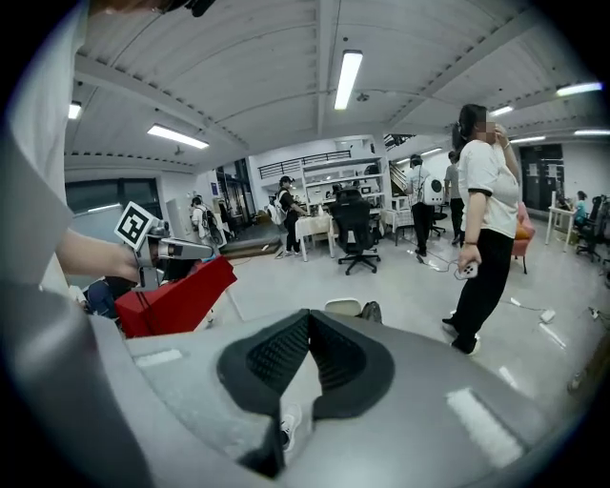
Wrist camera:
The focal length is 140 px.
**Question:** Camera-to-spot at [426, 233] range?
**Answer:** Close to 2.04 m.

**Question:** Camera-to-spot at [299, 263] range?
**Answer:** Close to 2.61 m.

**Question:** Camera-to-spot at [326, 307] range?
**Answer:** Close to 0.64 m.

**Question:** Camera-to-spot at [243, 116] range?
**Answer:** Close to 2.02 m.

